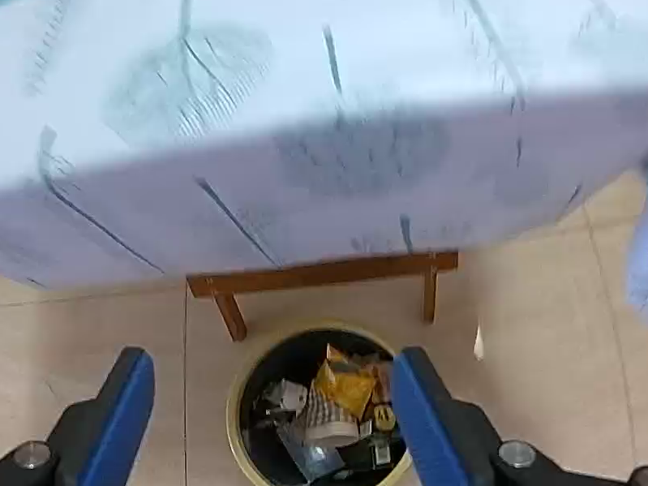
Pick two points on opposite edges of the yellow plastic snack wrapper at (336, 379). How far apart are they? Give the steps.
True size ≈ 6.9 cm
Endpoints: (318, 370), (369, 395)
Size in pixels = sqrt((369 - 318)^2 + (395 - 370)^2) = 57 px
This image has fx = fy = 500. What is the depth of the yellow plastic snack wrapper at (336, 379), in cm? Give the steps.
Depth = focal length * true size / size in pixels = 500 * 6.9 / 57 = 60.5 cm
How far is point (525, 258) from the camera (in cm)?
79.1
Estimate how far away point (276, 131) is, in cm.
22.8
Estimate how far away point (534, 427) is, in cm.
66.8
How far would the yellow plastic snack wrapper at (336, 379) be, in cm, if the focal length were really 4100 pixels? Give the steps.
Depth = focal length * true size / size in pixels = 4100 * 6.9 / 57 = 496.3 cm
